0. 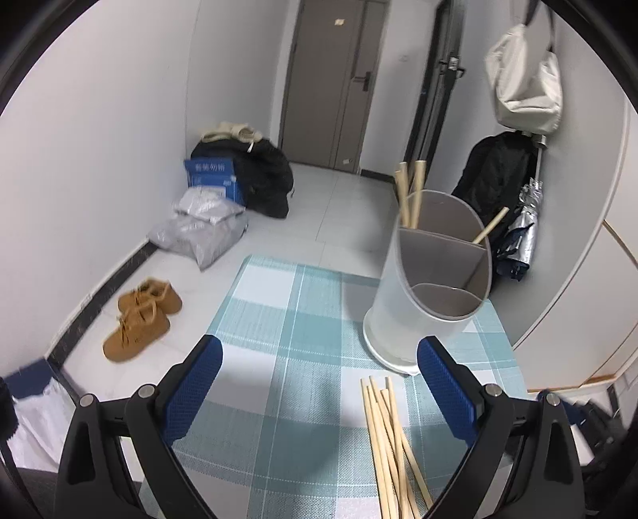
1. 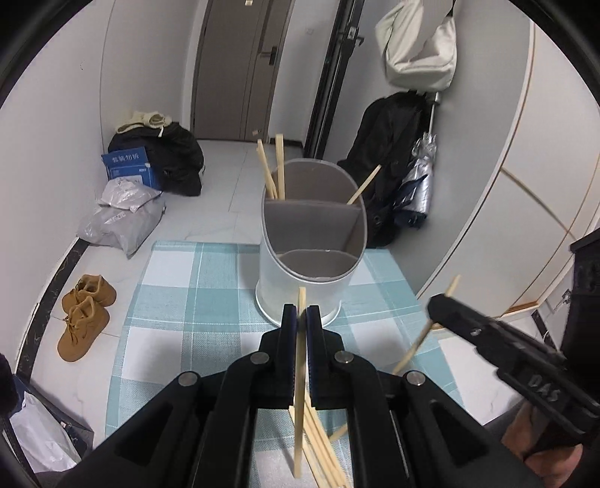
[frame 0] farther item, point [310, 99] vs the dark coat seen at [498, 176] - Point [310, 99].
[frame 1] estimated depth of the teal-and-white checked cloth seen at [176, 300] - 273 millimetres.
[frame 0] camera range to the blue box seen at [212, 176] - 1086 millimetres.
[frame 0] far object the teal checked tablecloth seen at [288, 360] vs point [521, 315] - Point [521, 315].
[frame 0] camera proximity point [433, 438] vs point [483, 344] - Point [433, 438].
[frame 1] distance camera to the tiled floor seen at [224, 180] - 1448 millimetres.
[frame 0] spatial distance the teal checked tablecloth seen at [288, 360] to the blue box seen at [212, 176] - 1133 millimetres.
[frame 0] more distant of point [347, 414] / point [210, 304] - Point [210, 304].
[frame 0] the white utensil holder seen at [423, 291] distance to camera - 203 millimetres.
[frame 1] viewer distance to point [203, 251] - 350 millimetres.
